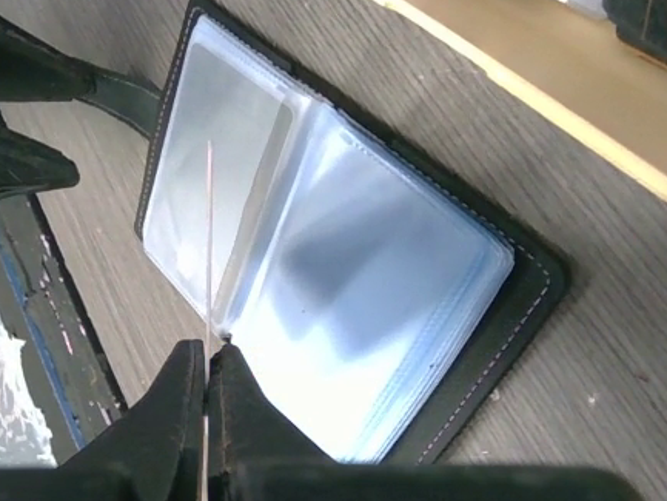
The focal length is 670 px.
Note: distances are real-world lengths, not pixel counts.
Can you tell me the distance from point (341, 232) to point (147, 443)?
11.6 centimetres

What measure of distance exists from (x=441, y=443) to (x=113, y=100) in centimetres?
18.5

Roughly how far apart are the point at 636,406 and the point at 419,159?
0.245ft

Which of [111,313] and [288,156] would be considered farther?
[111,313]

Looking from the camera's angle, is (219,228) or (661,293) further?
(219,228)

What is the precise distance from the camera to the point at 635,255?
15.0 centimetres

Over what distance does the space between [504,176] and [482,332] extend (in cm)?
3.8

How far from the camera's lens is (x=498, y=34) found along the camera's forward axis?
0.125 meters

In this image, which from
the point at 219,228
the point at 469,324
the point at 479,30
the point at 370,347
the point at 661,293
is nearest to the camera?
the point at 479,30

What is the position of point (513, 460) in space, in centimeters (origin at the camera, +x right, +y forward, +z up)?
(4.6, 18.2, -5.5)

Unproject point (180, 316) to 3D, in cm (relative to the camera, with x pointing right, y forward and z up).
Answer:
(-6.4, 27.3, -2.8)

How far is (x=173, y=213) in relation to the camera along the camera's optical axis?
24.8 centimetres

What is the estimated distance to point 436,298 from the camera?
0.174 meters

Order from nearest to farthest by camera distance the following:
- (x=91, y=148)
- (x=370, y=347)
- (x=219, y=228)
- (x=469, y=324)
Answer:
(x=469, y=324)
(x=370, y=347)
(x=219, y=228)
(x=91, y=148)

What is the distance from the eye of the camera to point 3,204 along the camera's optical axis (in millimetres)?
393

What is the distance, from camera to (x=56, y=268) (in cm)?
35.6

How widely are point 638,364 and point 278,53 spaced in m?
0.130

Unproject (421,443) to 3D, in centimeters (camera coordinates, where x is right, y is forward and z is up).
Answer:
(2.3, 18.7, -5.3)

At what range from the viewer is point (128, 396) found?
0.318 metres

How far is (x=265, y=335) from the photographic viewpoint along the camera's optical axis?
0.223 meters

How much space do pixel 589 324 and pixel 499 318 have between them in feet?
0.062

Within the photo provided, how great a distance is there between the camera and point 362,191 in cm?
18.4

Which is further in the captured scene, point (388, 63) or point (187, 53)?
point (187, 53)
